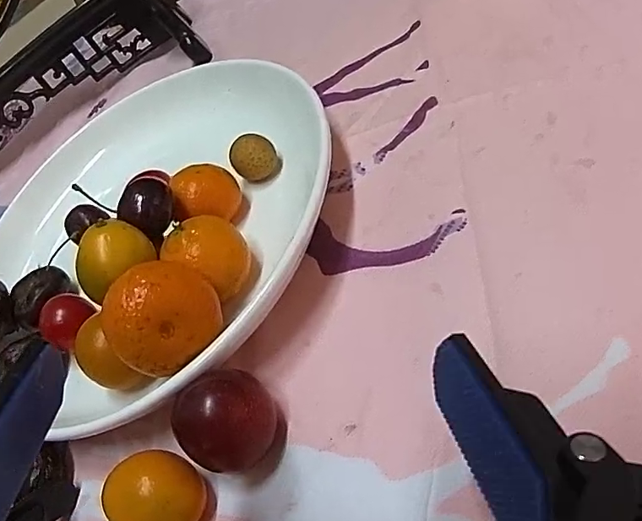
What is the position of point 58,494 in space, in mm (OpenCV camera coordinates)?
(-113, 109, 196)

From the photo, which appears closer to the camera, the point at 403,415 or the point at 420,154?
the point at 403,415

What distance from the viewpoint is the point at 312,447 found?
0.184 m

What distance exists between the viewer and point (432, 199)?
0.223m

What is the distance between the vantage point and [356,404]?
187 millimetres

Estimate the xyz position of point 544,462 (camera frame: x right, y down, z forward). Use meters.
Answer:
(0.035, 0.032, 0.072)

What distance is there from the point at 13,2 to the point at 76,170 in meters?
0.202

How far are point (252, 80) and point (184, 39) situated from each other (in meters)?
0.152

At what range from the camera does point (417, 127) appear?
0.826ft

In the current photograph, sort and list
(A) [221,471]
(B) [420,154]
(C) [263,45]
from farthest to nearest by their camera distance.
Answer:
(C) [263,45] > (B) [420,154] > (A) [221,471]

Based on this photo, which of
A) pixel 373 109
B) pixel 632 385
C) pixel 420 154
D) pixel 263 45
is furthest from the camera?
pixel 263 45

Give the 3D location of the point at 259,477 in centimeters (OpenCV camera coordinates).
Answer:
(-2.1, 8.3, 18.4)

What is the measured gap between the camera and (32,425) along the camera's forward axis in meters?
0.089

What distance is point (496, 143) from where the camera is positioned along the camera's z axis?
8.85 inches

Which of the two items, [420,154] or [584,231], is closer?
[584,231]

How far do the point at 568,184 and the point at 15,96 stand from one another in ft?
1.597

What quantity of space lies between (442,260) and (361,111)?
0.113 m

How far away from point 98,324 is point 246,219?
0.302ft

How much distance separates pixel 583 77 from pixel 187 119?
0.814 feet

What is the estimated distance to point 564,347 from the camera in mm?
162

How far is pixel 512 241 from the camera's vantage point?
19.5 centimetres

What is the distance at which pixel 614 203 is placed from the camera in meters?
0.180

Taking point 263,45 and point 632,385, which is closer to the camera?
point 632,385
